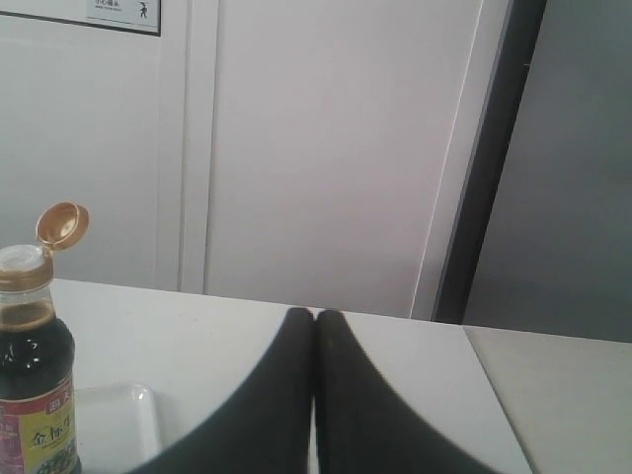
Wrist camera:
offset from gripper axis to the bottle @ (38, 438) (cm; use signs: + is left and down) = (21.1, 22.1)
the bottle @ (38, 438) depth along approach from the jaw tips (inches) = 7.7
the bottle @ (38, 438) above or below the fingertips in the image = below
